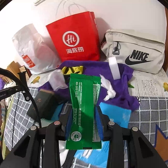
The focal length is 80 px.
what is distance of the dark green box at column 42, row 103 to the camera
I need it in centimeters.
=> about 23.5 centimeters
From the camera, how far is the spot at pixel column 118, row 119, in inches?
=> about 6.2 inches
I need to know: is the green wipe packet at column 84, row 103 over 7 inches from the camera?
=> no
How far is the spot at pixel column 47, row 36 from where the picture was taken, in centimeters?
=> about 45.0 centimeters
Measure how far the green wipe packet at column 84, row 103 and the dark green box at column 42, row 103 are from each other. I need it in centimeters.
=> about 18.6 centimeters
